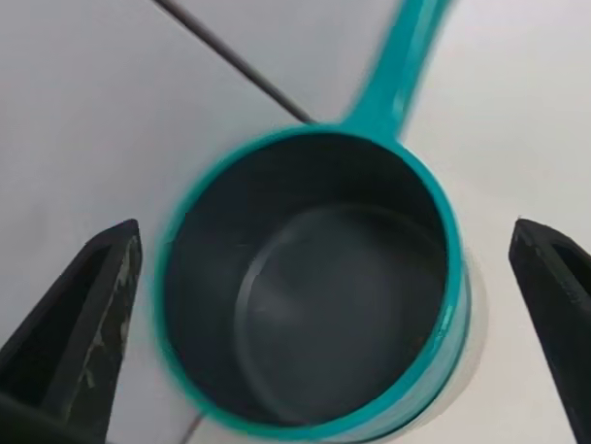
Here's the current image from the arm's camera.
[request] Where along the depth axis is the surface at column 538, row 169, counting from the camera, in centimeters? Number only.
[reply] 29.2
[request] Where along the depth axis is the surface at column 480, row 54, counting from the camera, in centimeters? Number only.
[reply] 31.9
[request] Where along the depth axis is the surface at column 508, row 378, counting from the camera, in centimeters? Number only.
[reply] 27.7
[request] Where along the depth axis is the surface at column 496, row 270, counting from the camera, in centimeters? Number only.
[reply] 29.0
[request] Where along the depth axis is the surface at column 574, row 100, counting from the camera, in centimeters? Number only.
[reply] 29.2
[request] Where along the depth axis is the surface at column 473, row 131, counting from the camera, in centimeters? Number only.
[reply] 31.1
